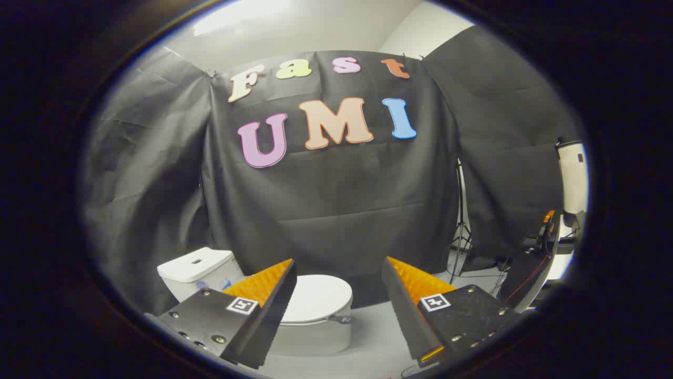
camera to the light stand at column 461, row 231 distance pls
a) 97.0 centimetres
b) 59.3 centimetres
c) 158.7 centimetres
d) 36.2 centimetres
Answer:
a) 97.0 centimetres
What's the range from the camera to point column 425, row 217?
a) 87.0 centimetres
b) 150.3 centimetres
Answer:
a) 87.0 centimetres
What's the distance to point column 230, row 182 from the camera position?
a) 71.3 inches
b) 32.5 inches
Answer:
b) 32.5 inches
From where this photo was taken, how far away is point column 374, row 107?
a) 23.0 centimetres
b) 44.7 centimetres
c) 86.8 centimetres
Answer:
c) 86.8 centimetres
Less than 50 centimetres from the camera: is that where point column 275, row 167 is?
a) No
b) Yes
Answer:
a) No
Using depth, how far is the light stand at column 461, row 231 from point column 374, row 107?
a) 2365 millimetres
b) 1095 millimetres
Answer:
b) 1095 millimetres
